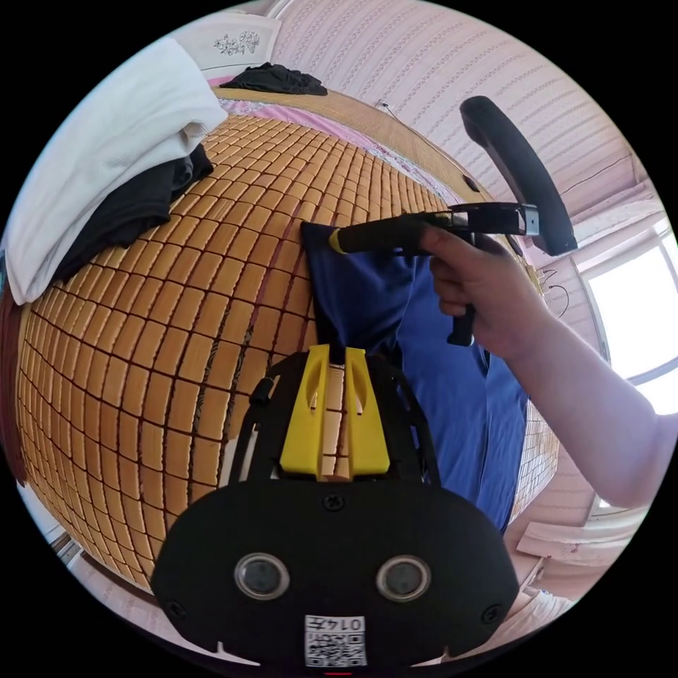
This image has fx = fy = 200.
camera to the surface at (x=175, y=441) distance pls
About 11.5 cm
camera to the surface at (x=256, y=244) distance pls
About 18.2 cm
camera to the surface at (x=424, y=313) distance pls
About 25.9 cm
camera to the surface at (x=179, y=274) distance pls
About 14.5 cm
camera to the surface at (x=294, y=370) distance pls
About 9.9 cm
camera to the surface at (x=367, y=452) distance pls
About 6.5 cm
